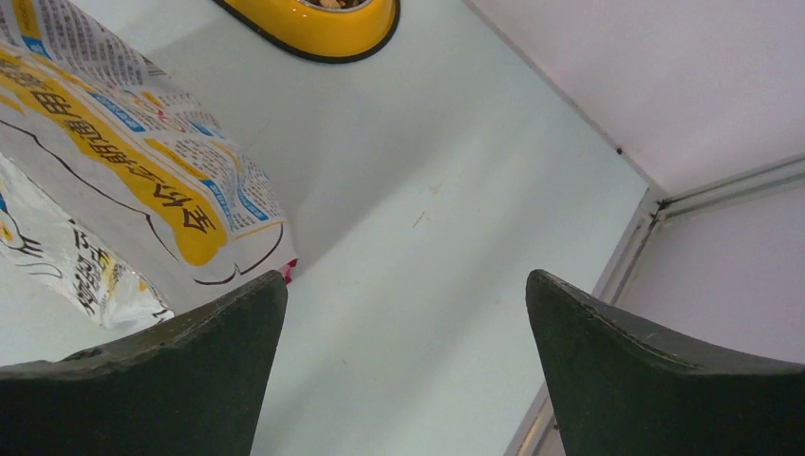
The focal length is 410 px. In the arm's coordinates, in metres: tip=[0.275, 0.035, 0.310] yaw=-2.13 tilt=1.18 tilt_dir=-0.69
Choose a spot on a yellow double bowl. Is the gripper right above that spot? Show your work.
Yellow double bowl: at (326, 35)
Spot straight below the gripper: (316, 322)
Gap right in the picture ≈ -0.012 m (measured parallel to the ground, though from here the point appears right of the landing spot)
Gap up in the picture ≈ 0.331 m
Picture right, in the arm's axes = (cos(yaw), sin(yaw)) = (cos(-2.13), sin(-2.13)) = (-0.531, -0.848)
Picture up, in the arm's axes = (-sin(yaw), cos(yaw)) = (0.848, -0.531)
Move = gap right * picture right + gap up * picture up = -0.012 * (-0.531, -0.848) + 0.331 * (0.848, -0.531) = (0.287, -0.166) m
Goal = tip + move = (0.275, 0.035) + (0.287, -0.166) = (0.562, -0.131) m
Distance to move = sqrt(0.287^2 + (-0.166)^2) = 0.332 m
Lined up (within 0.02 m)? 0.332 >= 0.02, so no
